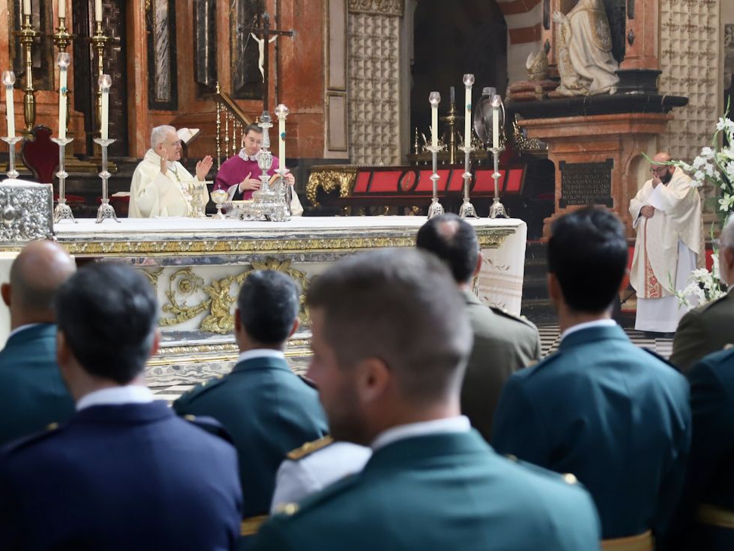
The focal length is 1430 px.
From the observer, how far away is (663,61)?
52.7ft

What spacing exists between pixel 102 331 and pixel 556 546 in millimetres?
906

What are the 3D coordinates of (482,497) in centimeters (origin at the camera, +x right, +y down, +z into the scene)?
(13, 26, 165)

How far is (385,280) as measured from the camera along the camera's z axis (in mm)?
1680

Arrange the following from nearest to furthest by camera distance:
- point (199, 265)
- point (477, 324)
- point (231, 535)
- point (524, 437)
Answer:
point (231, 535), point (524, 437), point (477, 324), point (199, 265)

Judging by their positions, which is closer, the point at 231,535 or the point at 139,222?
the point at 231,535

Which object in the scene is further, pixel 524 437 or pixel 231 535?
pixel 524 437

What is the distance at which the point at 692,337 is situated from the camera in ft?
12.9

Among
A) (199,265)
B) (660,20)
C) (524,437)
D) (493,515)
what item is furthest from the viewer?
(660,20)

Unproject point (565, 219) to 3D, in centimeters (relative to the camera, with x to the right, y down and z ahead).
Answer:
(43, -12, 308)

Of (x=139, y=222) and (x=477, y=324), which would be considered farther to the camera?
(x=139, y=222)

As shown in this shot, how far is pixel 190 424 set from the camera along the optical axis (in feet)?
7.80

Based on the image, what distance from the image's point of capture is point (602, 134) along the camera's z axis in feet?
51.1

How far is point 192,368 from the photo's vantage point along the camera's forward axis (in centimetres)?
901

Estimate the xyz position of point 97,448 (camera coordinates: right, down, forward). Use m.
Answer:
(-0.42, 0.27, 2.22)

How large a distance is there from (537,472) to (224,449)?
2.51 feet

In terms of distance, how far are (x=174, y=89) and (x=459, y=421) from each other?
15225 millimetres

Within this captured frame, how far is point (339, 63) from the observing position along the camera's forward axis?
57.5 feet

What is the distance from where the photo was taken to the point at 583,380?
2800mm

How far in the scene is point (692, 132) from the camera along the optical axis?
16.3m

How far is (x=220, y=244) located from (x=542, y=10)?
9.59 m

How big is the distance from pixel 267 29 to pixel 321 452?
1421 cm

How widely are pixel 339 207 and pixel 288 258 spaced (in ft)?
24.3
